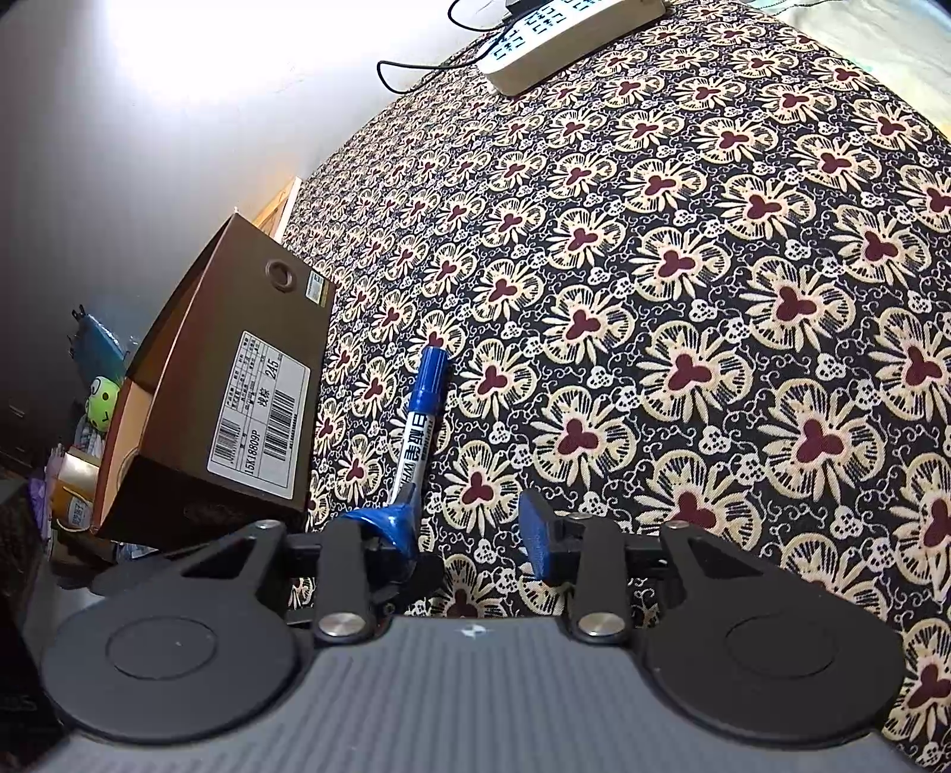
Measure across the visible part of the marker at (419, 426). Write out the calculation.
Real size ≈ 6.9 cm
Edge pixels: (408, 482), (436, 347)
Apparent size = √((436 - 408)² + (482 - 347)²) = 138 px
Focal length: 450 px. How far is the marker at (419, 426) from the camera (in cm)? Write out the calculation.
Distance from the camera = focal length × real size / apparent size = 450 × 6.9 / 138 = 22.5 cm
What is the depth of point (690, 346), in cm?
15.0
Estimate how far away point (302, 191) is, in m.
0.59
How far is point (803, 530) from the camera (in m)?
0.10
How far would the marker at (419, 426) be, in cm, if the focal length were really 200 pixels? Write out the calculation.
Distance from the camera = focal length × real size / apparent size = 200 × 6.9 / 138 = 10.0 cm
